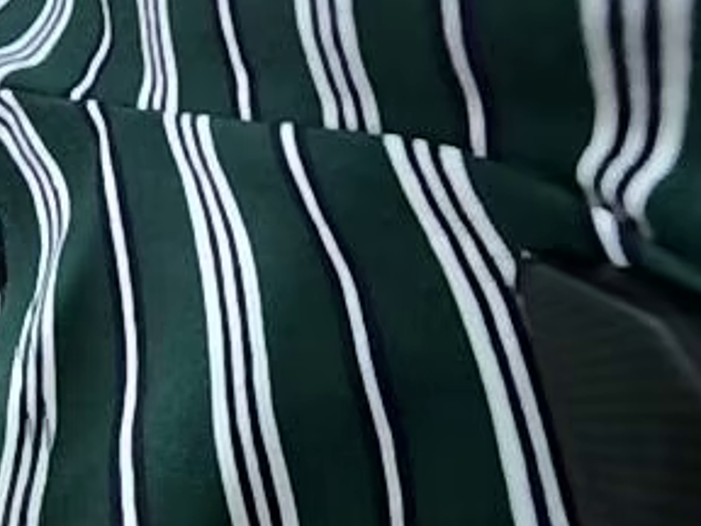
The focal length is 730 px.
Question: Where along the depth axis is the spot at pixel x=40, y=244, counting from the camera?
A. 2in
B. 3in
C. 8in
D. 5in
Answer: D.

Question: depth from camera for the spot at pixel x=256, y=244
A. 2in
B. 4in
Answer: B.

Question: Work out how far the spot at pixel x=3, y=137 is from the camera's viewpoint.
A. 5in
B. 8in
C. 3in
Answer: A.

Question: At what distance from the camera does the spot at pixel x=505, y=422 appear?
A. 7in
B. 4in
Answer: B.

